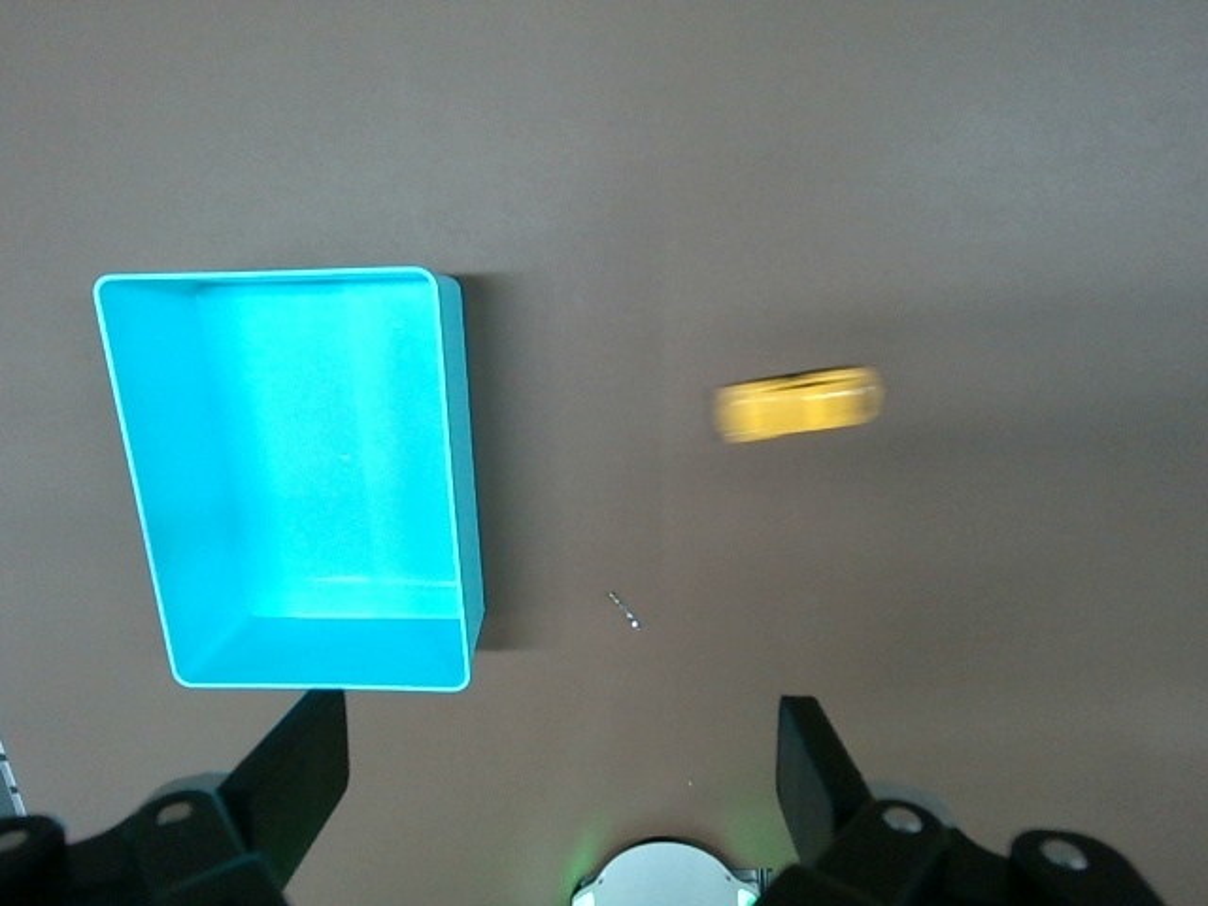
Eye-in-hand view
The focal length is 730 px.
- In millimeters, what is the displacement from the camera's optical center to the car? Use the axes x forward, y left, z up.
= (551, -141, 42)
